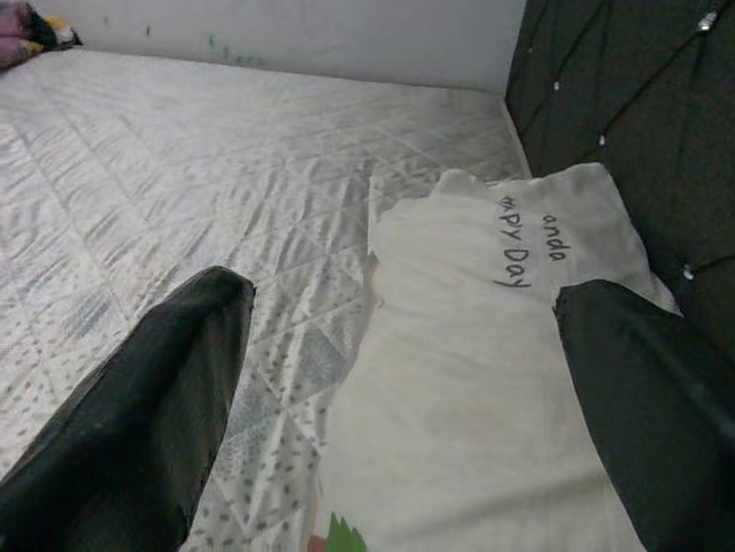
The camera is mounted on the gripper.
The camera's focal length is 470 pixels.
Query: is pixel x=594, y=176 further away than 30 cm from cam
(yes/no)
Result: yes
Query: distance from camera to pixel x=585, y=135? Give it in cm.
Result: approx. 68.5 cm
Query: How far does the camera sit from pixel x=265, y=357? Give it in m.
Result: approx. 0.553 m
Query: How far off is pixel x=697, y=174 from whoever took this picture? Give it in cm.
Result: approx. 43.0 cm
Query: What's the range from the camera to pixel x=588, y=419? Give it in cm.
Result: approx. 9.2 cm
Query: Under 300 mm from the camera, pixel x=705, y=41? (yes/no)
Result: no
